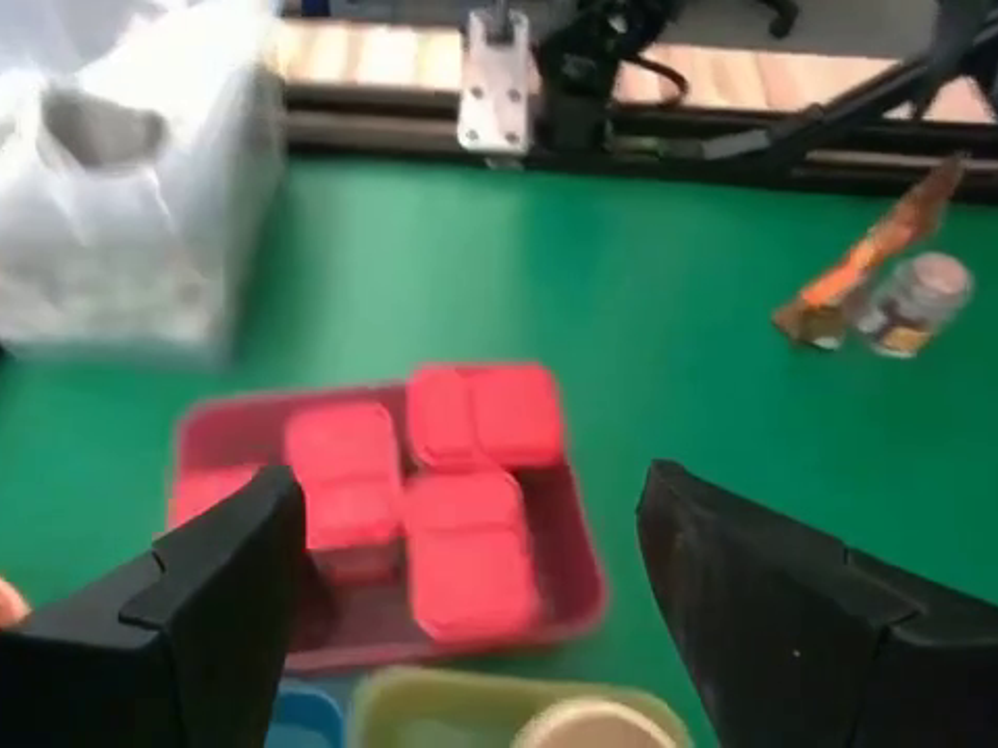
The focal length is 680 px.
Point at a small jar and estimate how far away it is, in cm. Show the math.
Location: (922, 298)
Endpoints: (890, 279), (940, 329)
Size in the image = √((940 − 890)² + (329 − 279)²) = 71 px
Actual size ≈ 4.3 cm
Depth = focal length × actual size ÷ size in the image = 680 × 4.3 ÷ 71 = 41.2 cm
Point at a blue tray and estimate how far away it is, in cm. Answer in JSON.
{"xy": [306, 713], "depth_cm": 29.0}
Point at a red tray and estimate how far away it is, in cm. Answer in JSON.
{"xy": [231, 443], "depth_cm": 32.0}
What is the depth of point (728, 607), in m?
0.080
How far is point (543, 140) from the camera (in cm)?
52.3
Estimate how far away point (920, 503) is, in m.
0.383
